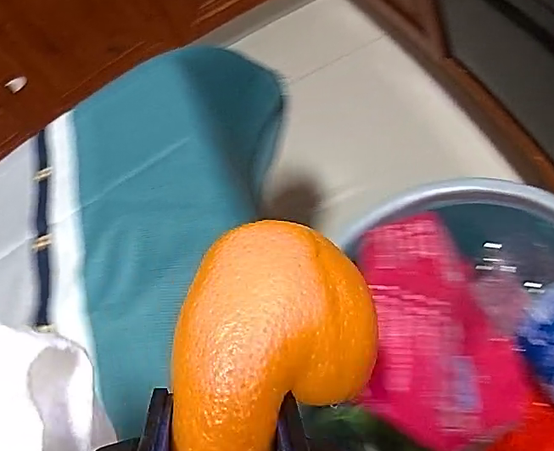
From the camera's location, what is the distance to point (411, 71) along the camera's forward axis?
3.351ft

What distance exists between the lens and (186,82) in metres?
0.439

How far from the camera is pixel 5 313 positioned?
1.209ft

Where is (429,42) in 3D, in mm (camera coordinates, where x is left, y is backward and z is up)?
(-275, -866, 326)

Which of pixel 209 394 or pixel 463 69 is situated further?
pixel 463 69

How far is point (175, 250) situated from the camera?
1.082ft

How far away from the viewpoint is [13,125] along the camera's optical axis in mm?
1208

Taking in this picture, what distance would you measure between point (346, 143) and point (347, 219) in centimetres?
17.3

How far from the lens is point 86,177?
41.7 centimetres

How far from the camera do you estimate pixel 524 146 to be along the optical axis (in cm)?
71.0

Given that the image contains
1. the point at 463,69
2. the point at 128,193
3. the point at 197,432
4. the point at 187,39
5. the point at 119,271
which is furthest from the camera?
the point at 187,39

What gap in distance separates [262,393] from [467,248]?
302 mm

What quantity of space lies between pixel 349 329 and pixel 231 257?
1.20 inches

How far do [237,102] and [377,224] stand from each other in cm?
25.3

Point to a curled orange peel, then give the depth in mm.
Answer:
(271, 347), 103 mm

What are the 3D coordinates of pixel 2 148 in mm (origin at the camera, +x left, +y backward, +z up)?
(719, -1243, 220)

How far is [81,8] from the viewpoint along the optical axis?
1066 mm

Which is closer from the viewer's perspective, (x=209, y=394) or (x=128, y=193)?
(x=209, y=394)
